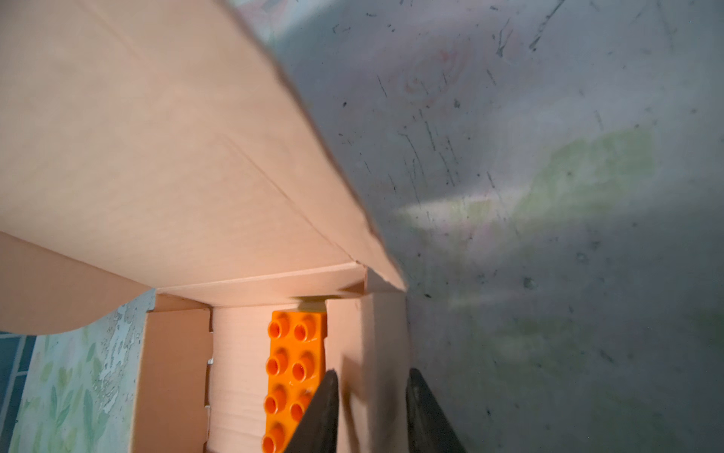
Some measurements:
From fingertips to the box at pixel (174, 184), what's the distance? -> Roughly 8.4 cm
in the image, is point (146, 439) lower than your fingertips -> Yes
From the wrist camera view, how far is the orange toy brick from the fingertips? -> Roughly 4.5 cm
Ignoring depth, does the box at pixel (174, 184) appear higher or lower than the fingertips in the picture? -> Higher
